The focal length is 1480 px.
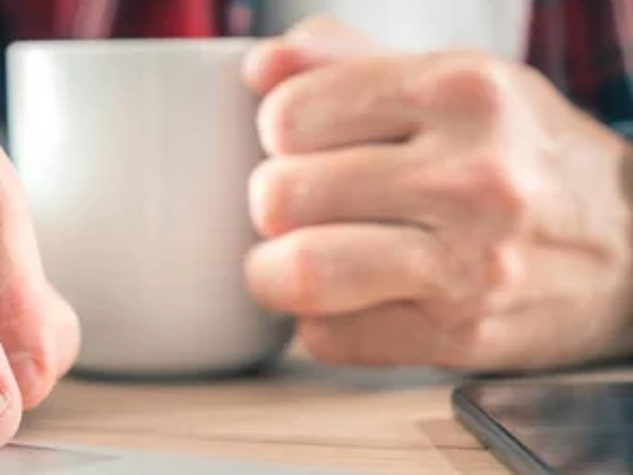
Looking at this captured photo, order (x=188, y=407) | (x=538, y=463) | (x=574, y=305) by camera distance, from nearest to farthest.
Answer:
(x=538, y=463) → (x=188, y=407) → (x=574, y=305)

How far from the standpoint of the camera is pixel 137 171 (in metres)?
0.49

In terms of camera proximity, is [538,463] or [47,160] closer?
[538,463]

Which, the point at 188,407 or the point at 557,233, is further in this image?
the point at 557,233

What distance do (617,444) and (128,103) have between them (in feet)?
0.69

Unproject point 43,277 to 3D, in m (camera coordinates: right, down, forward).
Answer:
(-0.08, 0.01, 0.44)

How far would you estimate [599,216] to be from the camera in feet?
1.86

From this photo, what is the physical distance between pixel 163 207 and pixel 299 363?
102 millimetres

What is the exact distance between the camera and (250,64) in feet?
1.64

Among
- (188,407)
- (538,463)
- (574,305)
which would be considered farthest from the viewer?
(574,305)

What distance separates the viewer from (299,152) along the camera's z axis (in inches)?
20.4

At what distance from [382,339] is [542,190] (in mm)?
81

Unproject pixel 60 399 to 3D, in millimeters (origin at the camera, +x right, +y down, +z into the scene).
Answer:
(-83, 53, 476)

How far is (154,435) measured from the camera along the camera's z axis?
42 cm

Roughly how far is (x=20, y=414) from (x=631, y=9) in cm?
60

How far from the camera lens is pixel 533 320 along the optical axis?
0.54 m

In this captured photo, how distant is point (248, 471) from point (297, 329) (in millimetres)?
207

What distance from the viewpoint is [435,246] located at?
0.52 m

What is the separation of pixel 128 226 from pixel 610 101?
0.49 m

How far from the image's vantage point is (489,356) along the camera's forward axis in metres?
0.53

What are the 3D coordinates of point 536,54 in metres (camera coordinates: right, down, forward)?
(0.13, -0.11, 0.89)

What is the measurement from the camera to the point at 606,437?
36cm
